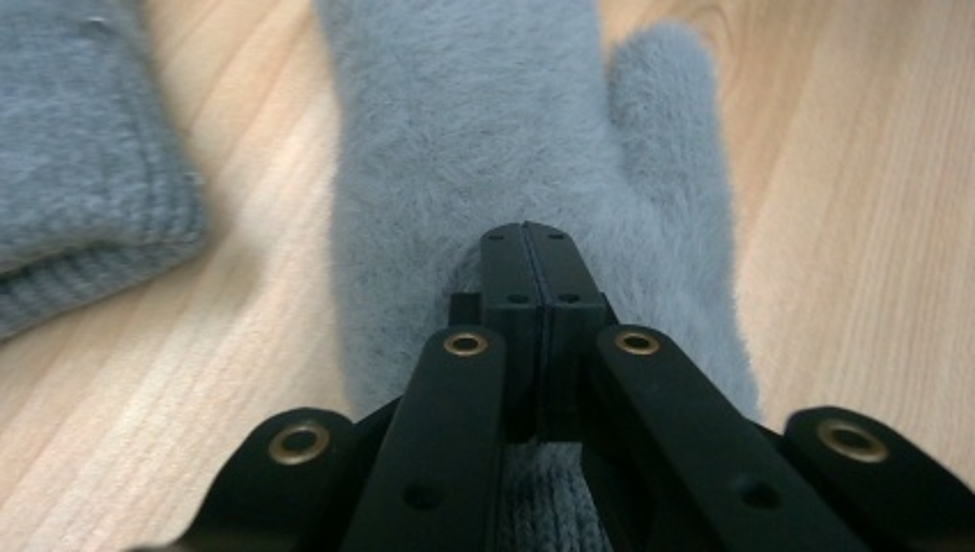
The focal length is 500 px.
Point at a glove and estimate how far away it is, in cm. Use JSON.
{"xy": [495, 139], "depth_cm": 12.9}
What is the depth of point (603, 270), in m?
0.114
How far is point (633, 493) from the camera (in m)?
0.063
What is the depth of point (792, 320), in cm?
13.5
